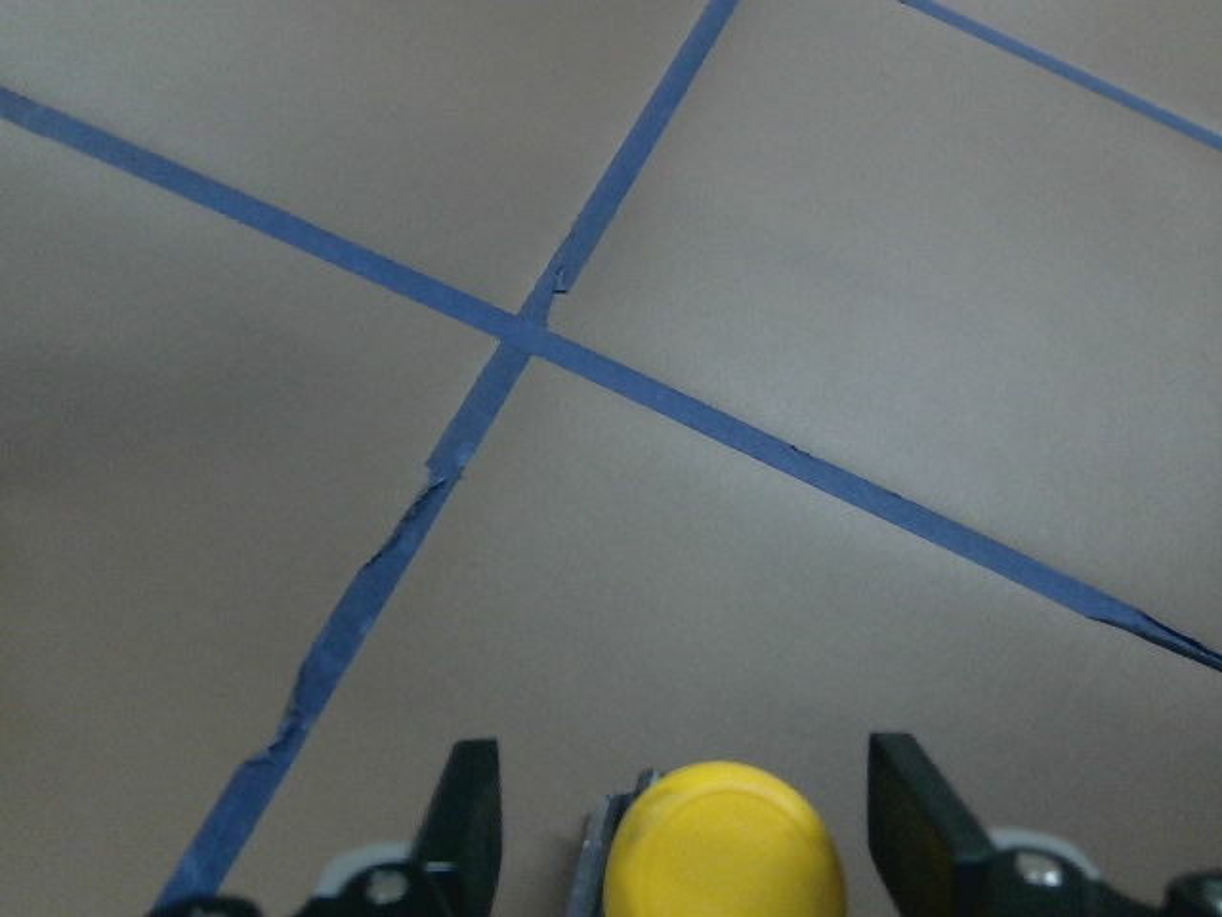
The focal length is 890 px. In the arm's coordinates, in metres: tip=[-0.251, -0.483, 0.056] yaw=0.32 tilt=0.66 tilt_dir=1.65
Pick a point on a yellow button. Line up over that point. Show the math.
Yellow button: at (724, 841)
Going straight down, the gripper lands at: (680, 778)
Error right in the picture ≈ 0.001 m
Error up in the picture ≈ -0.013 m
Picture right, in the arm's axes = (cos(yaw), sin(yaw)) = (cos(0.32), sin(0.32)) = (0.949, 0.315)
Picture up, in the arm's axes = (-sin(yaw), cos(yaw)) = (-0.315, 0.949)
Move = error right × picture right + error up × picture up = 0.001 × (0.949, 0.315) + (-0.013) × (-0.315, 0.949) = (0.005, -0.012) m
Goal = tip + move = (-0.251, -0.483) + (0.005, -0.012) = (-0.246, -0.495) m
Distance to move = √(0.005² + (-0.012)²) = 0.013 m
Lined up already (within 0.02 m)? 0.013 < 0.02, so yes
